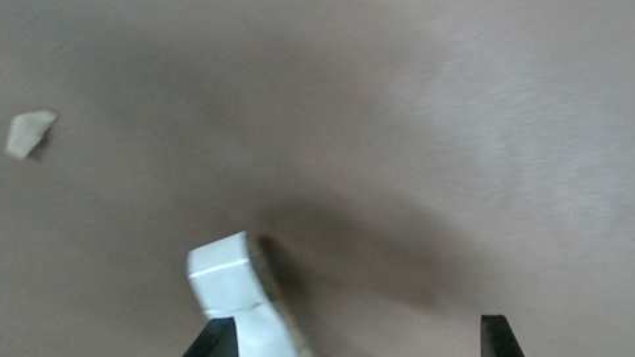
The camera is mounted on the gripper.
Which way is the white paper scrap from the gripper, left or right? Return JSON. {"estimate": "left"}
